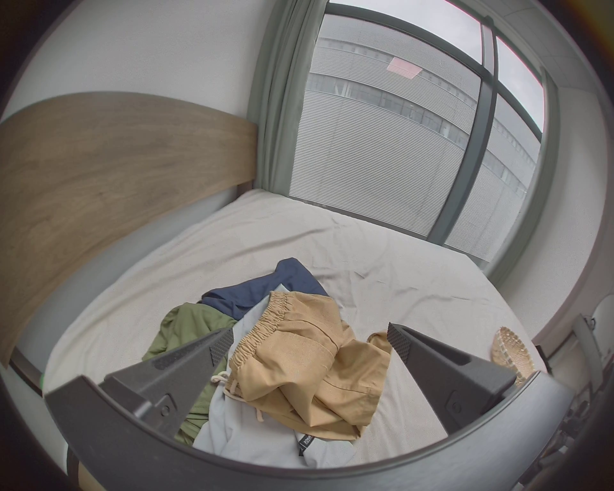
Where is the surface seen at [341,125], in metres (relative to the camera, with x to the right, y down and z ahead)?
(0.245, -0.859, 1.011)

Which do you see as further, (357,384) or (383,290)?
(383,290)

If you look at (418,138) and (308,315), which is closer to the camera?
(308,315)

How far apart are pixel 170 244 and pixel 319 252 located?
55.3cm

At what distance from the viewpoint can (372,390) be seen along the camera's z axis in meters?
0.208

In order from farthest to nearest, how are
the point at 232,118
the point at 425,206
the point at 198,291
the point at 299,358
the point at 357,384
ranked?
the point at 425,206, the point at 232,118, the point at 198,291, the point at 357,384, the point at 299,358

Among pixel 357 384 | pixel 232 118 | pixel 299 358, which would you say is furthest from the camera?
pixel 232 118

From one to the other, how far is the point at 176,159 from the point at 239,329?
584 mm

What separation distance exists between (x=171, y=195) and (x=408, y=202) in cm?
152.1

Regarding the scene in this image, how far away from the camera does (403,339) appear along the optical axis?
0.077 meters

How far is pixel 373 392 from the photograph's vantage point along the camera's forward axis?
0.204 meters

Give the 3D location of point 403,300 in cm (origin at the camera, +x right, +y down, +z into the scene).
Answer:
(34.1, 19.5, 52.1)

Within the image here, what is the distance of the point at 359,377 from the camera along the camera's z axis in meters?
0.229

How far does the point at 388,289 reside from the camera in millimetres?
558

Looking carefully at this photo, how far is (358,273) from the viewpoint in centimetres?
59.8

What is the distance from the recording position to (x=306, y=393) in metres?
0.158

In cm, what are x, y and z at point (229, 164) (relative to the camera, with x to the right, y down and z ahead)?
(-41.4, -43.1, 77.6)

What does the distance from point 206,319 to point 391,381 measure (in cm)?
42.3

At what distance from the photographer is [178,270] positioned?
398 millimetres

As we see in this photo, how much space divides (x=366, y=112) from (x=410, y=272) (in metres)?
1.105

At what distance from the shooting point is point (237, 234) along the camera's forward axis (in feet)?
2.053

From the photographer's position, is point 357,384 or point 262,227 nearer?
point 357,384

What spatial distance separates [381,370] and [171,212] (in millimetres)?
749
